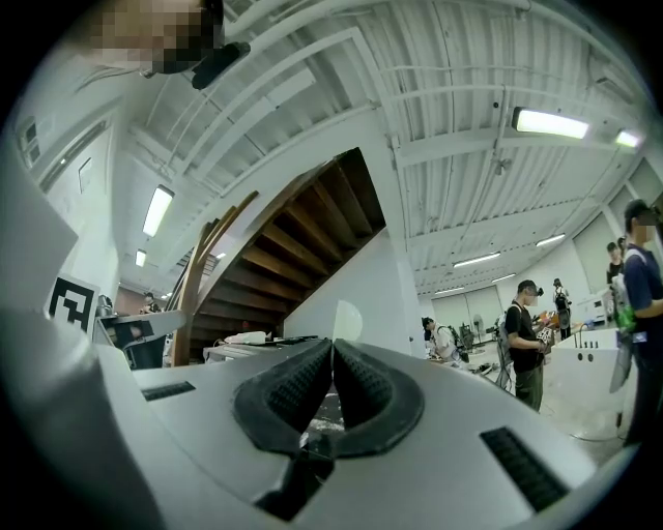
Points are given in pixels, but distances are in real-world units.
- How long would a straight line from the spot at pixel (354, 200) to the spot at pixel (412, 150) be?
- 72.5 centimeters.
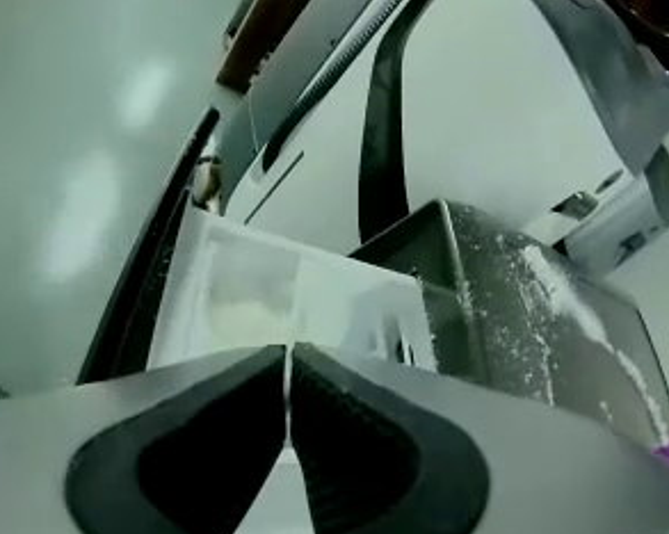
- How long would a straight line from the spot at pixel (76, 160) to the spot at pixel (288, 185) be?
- 100.5 centimeters.
